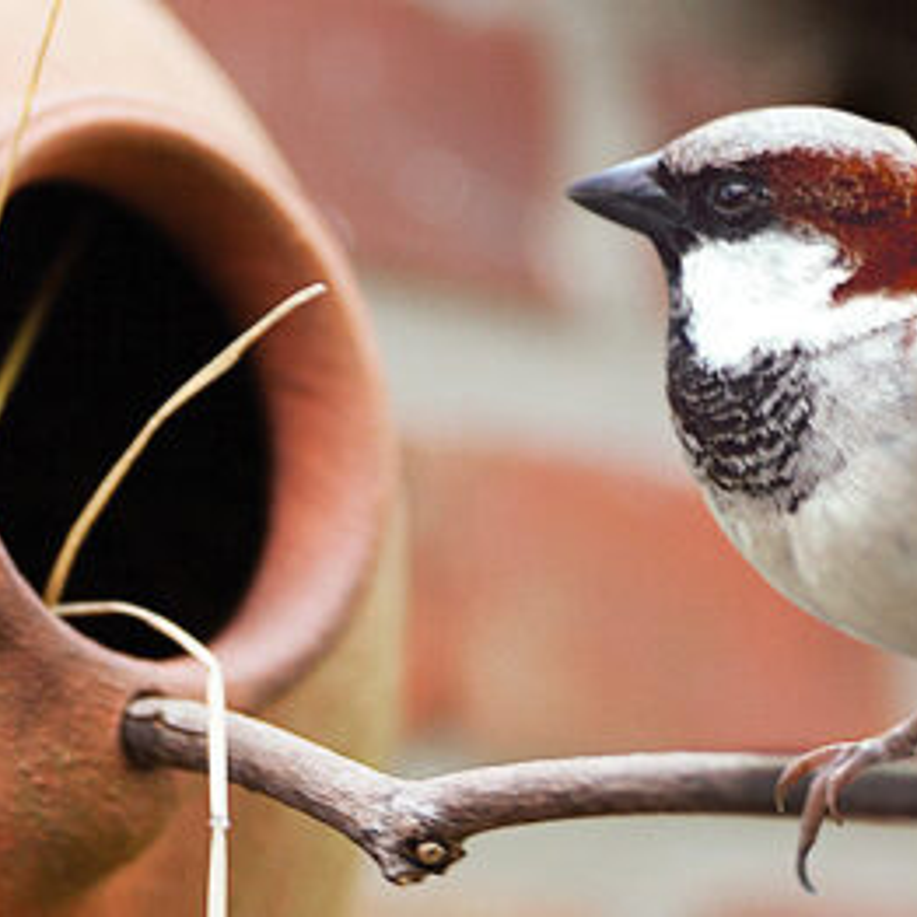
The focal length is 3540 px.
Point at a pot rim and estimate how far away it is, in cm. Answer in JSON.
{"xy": [285, 362], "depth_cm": 40.0}
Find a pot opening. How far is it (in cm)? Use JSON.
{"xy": [106, 404], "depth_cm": 42.5}
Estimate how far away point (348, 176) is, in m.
0.61
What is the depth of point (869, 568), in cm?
21.7
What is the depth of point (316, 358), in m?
0.40
